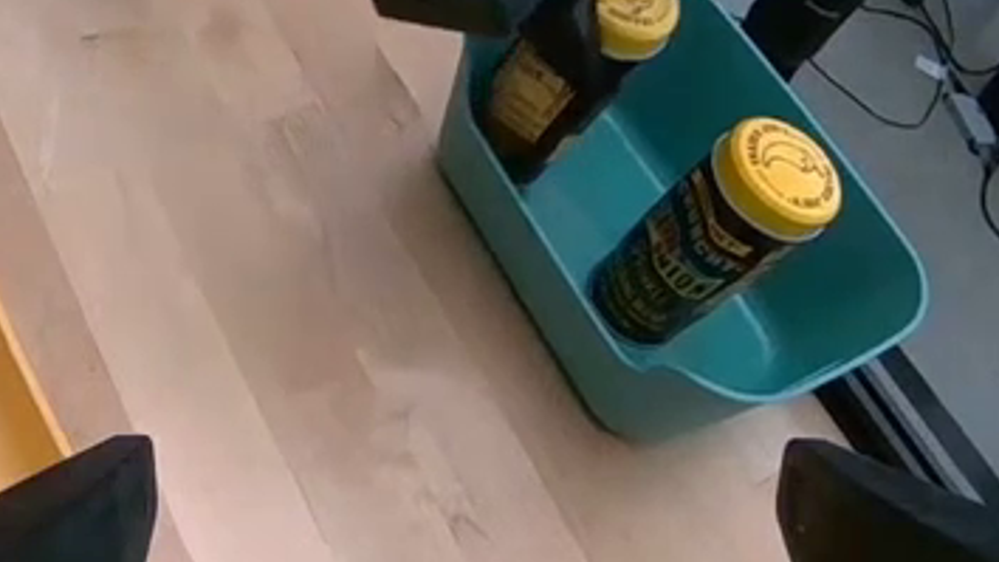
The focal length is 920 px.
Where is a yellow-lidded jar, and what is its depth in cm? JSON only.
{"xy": [754, 199], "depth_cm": 33.0}
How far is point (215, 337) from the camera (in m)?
0.361
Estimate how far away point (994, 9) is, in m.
2.422
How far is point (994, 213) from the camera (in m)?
1.983
